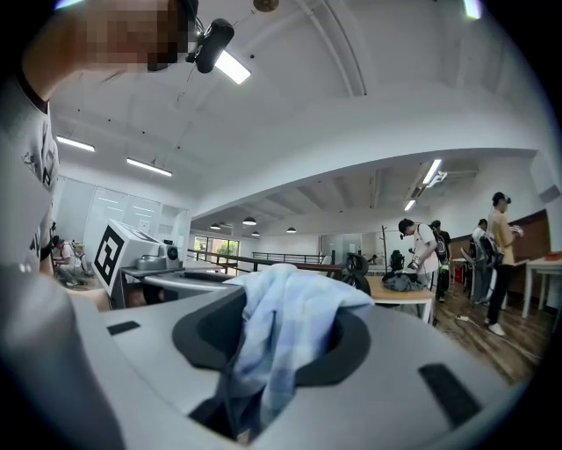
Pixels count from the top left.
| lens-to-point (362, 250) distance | 5.42 m |
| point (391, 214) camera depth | 4.64 m |
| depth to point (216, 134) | 2.57 m |
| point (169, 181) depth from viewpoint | 3.56 m |
